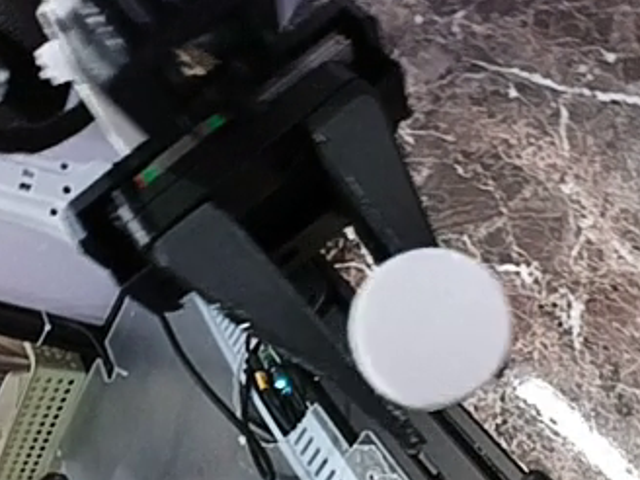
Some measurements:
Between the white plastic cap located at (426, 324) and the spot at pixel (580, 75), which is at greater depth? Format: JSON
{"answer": "spot at pixel (580, 75)"}
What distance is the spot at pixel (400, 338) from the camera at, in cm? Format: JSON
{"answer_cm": 9.5}
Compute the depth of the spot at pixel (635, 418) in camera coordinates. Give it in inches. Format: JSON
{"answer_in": 11.8}
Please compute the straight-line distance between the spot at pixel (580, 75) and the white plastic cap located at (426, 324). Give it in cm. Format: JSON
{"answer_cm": 32.9}
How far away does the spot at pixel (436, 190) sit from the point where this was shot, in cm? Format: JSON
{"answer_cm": 44.1}
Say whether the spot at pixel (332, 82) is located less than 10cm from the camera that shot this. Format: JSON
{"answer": false}
